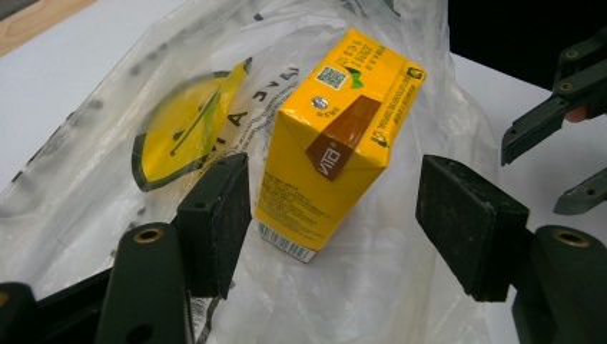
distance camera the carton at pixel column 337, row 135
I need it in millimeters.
The depth is 103 mm.
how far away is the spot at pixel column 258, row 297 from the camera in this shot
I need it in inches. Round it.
7 in.
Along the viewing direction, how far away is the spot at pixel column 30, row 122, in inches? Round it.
8 in, roughly.
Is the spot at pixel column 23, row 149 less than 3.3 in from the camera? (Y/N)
N.
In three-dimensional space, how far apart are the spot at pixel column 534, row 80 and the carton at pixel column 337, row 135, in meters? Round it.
Best guess: 0.44 m.
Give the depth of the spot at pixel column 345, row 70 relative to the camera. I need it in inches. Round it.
Roughly 5 in.
